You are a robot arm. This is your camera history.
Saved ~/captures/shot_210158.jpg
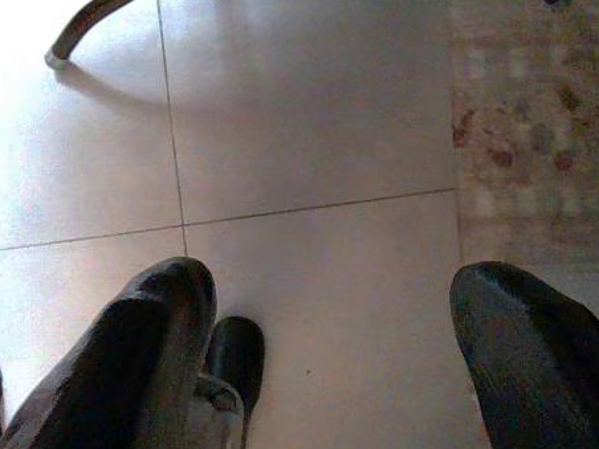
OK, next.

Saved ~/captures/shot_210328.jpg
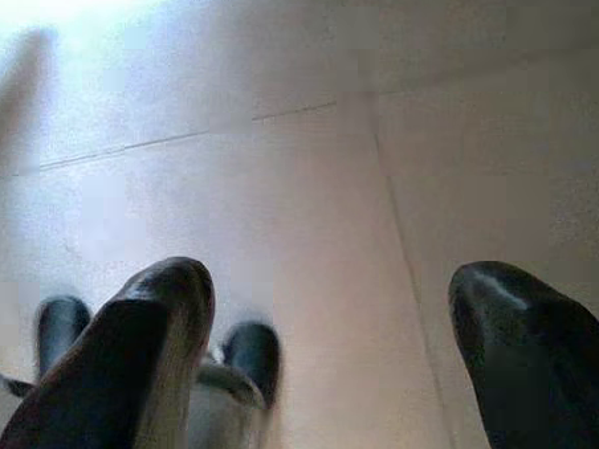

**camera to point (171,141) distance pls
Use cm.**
64.5

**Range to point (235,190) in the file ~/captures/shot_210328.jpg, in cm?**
64.0

